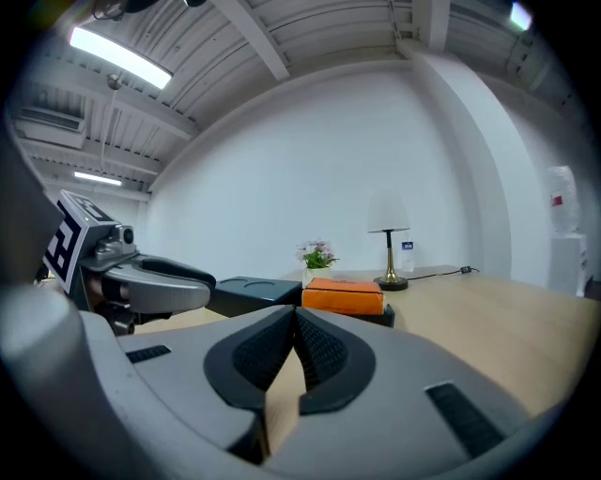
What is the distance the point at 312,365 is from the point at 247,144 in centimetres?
152.9

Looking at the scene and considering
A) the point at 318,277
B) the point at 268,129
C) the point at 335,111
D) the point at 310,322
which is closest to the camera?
the point at 310,322

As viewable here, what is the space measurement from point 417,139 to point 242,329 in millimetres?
1231

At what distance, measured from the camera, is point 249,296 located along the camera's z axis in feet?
0.87

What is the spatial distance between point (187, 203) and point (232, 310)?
5.942 feet

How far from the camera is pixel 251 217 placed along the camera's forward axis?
108.9cm

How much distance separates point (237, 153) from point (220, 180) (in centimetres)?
31.5

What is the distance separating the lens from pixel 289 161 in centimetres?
98.9

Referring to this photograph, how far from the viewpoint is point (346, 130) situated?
0.84m

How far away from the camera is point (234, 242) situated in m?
1.14

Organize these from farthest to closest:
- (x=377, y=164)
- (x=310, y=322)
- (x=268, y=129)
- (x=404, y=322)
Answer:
(x=268, y=129) > (x=377, y=164) > (x=404, y=322) > (x=310, y=322)

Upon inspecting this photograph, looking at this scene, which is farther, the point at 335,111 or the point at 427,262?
the point at 335,111

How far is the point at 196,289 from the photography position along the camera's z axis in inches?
4.38

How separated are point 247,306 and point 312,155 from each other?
1009 millimetres

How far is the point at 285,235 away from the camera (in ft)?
3.23

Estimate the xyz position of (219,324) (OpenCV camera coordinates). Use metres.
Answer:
(-0.046, 0.048, 0.066)

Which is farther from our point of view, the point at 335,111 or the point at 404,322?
the point at 335,111

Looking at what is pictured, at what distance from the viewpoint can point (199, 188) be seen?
137.0 cm

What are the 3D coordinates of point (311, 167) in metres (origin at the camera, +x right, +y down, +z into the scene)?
(0.072, -0.499, 0.929)

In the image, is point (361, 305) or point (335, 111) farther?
point (335, 111)

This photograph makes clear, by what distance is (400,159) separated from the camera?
0.72m

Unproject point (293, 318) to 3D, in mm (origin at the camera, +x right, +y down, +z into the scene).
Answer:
(-6, 62, 101)

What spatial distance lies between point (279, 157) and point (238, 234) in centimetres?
71.7
